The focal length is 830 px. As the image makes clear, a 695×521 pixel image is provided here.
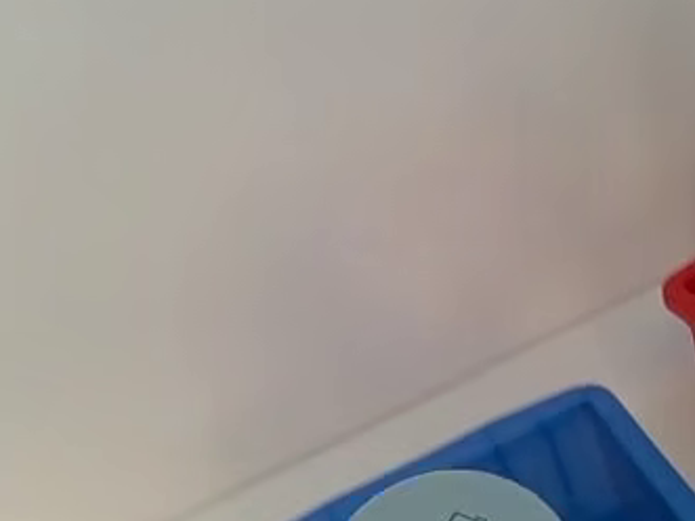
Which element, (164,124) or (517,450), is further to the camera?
(164,124)

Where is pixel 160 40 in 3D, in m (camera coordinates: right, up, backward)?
(-0.078, 0.092, -0.361)

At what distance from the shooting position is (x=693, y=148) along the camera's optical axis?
445 millimetres

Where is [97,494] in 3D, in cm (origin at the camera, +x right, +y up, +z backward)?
(-13.1, -12.4, -44.0)

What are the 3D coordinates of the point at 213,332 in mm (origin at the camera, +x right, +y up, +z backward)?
(-66, -37, -420)

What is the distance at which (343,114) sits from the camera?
39.2 cm

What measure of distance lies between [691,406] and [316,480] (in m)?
0.201

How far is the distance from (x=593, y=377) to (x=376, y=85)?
0.621 feet

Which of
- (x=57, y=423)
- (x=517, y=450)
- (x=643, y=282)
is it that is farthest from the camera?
(x=643, y=282)

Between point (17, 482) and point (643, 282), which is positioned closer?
point (17, 482)

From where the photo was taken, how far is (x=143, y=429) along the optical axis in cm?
43.1

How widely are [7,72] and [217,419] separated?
0.637ft

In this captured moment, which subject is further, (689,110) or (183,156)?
(689,110)

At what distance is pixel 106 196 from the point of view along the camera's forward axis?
0.381m

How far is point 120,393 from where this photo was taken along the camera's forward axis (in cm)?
42.1

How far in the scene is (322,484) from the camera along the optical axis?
444mm

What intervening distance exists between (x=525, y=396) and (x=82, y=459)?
9.21 inches

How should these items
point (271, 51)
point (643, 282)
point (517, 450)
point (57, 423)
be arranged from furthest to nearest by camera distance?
point (643, 282) > point (57, 423) > point (271, 51) > point (517, 450)

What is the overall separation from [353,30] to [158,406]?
0.209 m

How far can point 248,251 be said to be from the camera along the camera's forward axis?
40.7 cm

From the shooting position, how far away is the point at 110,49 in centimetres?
35.8

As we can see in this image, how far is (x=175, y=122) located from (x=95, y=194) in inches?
1.88

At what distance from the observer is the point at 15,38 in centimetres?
34.9
